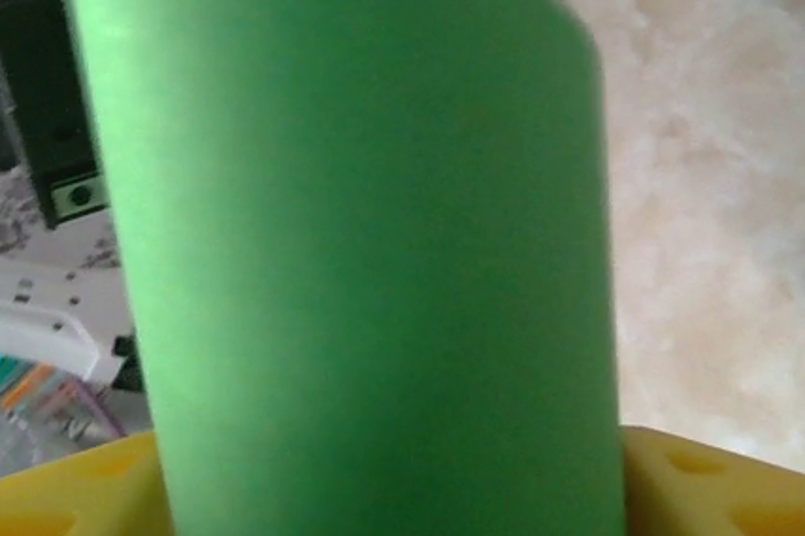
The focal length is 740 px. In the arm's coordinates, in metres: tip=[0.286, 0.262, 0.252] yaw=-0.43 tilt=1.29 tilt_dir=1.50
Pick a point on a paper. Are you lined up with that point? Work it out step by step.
Paper: pixel (362, 214)
Where the gripper would land if it went straight down: (403, 464)
Error right in the image: about 0.031 m (measured parallel to the ground, though from here the point appears left of the landing spot)
Error up in the image: about 0.007 m
Image right, in the arm's axes = (cos(yaw), sin(yaw)) = (cos(-0.43), sin(-0.43)) = (0.909, -0.417)
Image up, in the arm's axes = (-sin(yaw), cos(yaw)) = (0.417, 0.909)
Move = error right * image right + error up * image up = 0.031 * (0.909, -0.417) + 0.007 * (0.417, 0.909) = (0.031, -0.007) m
Target = tip + move = (0.286, 0.262) + (0.031, -0.007) = (0.317, 0.255) m
Distance to move = sqrt(0.031^2 + (-0.007)^2) = 0.032 m
Lined up (within 0.02 m)? 0.032 >= 0.02, so no
